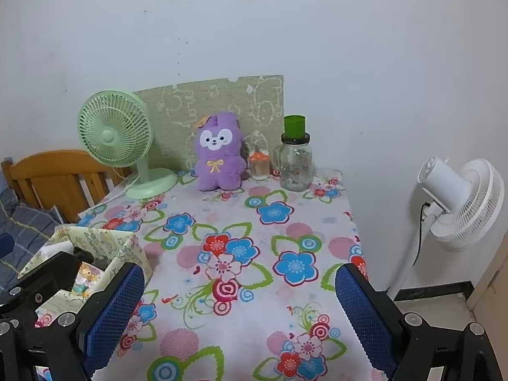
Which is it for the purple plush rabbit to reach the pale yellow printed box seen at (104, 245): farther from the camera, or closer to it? closer
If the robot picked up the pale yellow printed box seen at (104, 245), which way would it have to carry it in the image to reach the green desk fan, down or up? up
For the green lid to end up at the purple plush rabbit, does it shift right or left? left
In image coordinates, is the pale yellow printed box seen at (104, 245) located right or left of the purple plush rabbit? left
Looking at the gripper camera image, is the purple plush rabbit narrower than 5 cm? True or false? False
